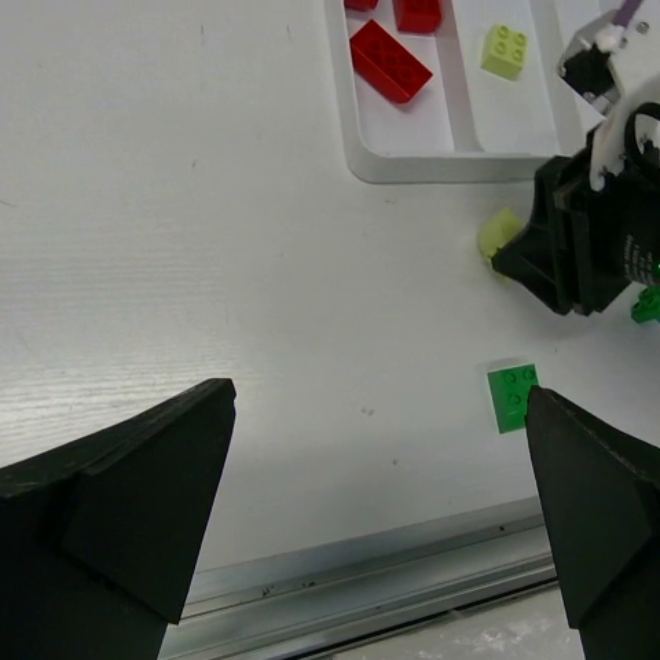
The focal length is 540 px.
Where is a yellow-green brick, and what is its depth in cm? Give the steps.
Position in the image: (503, 58)
Edge pixels: (496, 73), (513, 31)
Size in the image = √((513 − 496)² + (73 − 31)²) = 45 px
Actual size ≈ 3.7 cm
Depth = focal length × actual size ÷ size in the image = 540 × 3.7 ÷ 45 = 44.4 cm
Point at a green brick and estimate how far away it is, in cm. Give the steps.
Position in the image: (510, 384)
Edge pixels: (510, 369), (522, 426)
Size in the image = √((522 − 510)² + (426 − 369)²) = 58 px
Actual size ≈ 4.4 cm
Depth = focal length × actual size ÷ size in the image = 540 × 4.4 ÷ 58 = 41.0 cm
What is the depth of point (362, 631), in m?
0.364
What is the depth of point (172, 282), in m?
0.358
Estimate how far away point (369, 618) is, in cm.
36.9
